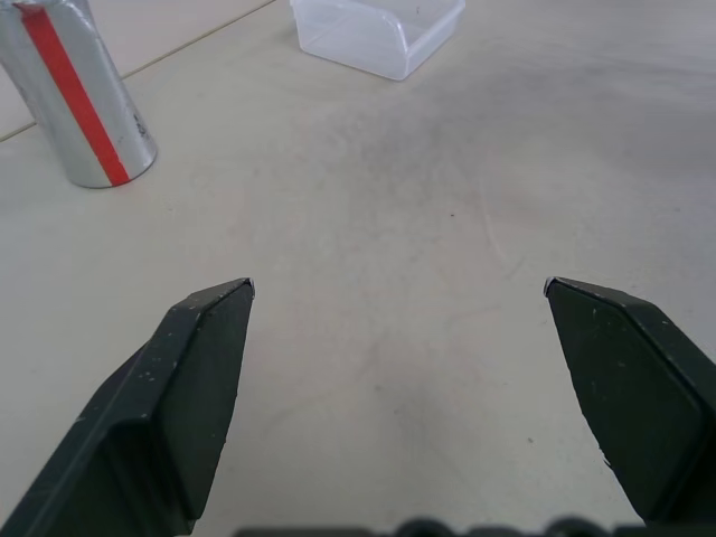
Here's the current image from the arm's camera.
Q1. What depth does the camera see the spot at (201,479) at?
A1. 70 millimeters

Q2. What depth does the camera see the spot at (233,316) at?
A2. 89 millimeters

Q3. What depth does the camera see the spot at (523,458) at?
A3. 151 millimeters

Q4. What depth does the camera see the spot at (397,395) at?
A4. 167 millimeters

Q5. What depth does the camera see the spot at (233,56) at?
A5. 343 millimeters

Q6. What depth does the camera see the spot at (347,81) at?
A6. 316 millimeters

